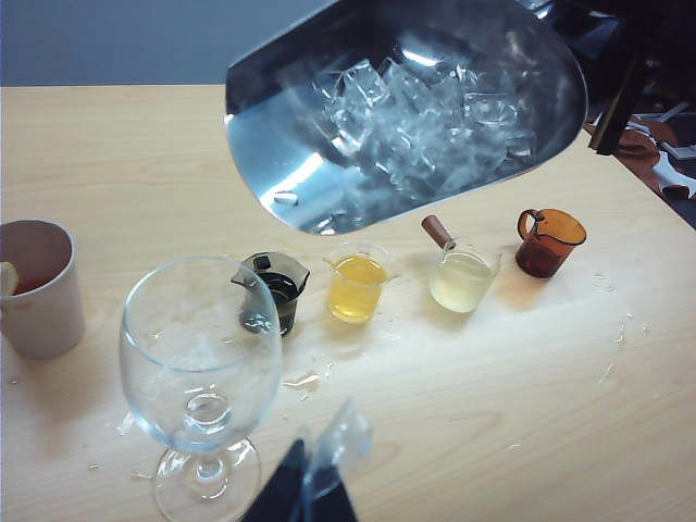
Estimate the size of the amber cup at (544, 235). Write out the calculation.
Actual size: about 7.9 cm
Endpoints: (518, 264), (566, 213)
Size in the image = sqrt((566 - 518)^2 + (264 - 213)^2) = 70 px
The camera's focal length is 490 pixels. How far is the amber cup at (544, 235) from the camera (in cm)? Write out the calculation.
Depth = focal length * actual size / size in the image = 490 * 7.9 / 70 = 55.3 cm
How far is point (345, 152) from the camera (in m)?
0.201
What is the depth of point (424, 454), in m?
0.406
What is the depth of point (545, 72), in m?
0.244
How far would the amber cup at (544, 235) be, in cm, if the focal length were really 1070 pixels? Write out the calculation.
Depth = focal length * actual size / size in the image = 1070 * 7.9 / 70 = 120.8 cm
